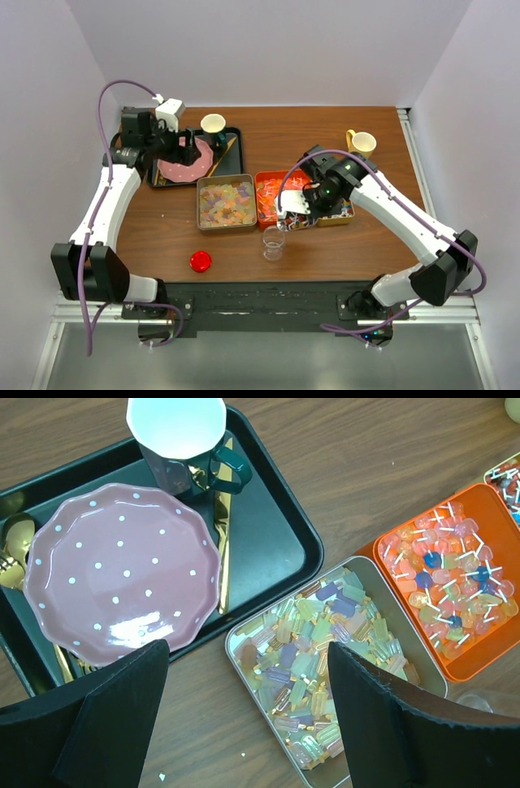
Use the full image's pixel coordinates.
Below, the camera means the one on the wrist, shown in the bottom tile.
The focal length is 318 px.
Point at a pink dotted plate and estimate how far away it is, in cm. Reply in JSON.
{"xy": [121, 569], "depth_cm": 34.3}
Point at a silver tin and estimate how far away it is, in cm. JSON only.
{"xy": [317, 633], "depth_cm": 37.3}
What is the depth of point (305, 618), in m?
0.37
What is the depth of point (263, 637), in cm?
36.3
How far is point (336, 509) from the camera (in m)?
0.41
